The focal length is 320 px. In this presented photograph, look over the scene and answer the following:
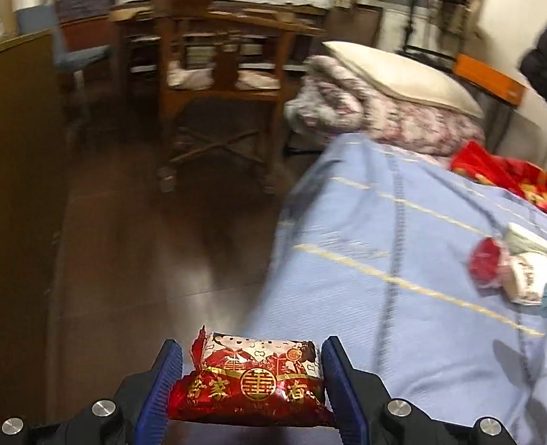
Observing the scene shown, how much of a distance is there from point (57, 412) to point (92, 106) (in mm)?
2180

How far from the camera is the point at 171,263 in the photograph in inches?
36.40

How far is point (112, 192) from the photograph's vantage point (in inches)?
46.56

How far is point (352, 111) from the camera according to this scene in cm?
101.4

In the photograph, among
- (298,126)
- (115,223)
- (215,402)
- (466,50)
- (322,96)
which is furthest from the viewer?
(466,50)

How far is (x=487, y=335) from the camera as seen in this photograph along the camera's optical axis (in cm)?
24.7

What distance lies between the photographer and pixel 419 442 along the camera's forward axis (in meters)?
0.056

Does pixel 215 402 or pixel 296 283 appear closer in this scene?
pixel 215 402

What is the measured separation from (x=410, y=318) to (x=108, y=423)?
25.6 cm

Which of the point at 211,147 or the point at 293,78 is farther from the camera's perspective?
the point at 293,78

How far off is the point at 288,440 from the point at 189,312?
2.150 ft

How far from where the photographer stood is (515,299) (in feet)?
0.895

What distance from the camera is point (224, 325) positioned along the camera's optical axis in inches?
30.89

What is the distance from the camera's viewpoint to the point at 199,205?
117.1 centimetres

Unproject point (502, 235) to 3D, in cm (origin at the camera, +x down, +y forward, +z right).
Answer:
(0.7, 39.3, 34.2)

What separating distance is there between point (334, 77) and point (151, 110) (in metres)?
1.359

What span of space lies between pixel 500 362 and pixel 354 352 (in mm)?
154

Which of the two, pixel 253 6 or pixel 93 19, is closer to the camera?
pixel 253 6

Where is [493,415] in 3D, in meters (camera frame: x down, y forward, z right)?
(0.146, 0.180, 0.183)

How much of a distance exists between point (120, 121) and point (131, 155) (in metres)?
0.311

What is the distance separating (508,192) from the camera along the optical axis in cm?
55.9

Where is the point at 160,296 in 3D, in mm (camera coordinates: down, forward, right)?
(197, 825, -306)

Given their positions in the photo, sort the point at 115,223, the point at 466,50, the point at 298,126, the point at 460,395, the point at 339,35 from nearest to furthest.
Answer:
the point at 460,395, the point at 115,223, the point at 298,126, the point at 466,50, the point at 339,35
